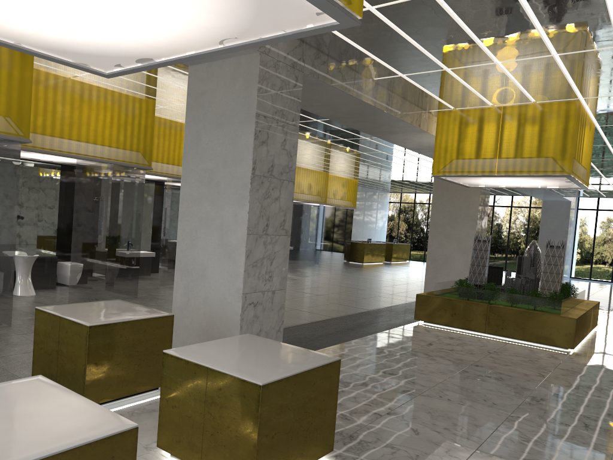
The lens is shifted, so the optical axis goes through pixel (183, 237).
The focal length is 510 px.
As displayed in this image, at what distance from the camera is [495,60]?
9.67 meters

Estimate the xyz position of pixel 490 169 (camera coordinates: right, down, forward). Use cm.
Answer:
(784, -174, 1299)

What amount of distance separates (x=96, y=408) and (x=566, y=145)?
13.1m

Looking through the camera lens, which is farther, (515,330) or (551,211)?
(551,211)

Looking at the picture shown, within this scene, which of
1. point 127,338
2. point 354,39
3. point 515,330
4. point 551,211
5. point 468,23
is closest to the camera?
point 127,338

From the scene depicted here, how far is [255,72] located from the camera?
844 centimetres

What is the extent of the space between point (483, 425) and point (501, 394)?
187 cm

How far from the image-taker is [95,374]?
6528 millimetres

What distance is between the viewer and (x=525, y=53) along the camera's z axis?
29.7 ft

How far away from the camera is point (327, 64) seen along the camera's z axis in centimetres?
995

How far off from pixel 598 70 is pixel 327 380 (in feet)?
29.4

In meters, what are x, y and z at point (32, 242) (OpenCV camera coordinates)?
(-4.43, 0.13, 15.10)

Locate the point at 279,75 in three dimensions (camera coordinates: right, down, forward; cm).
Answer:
(170, -280, 883)

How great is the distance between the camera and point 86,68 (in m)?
5.58

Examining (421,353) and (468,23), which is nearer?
(468,23)

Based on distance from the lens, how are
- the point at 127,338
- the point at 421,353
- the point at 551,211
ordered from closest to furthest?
the point at 127,338 < the point at 421,353 < the point at 551,211

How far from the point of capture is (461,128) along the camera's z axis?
13468mm

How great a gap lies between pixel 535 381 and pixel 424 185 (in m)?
29.7

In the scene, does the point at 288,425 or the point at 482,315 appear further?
the point at 482,315

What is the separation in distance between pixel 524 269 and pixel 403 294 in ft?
18.1

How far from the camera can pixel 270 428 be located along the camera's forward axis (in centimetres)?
475

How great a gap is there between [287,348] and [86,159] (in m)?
9.02

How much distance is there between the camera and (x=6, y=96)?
33.2 ft
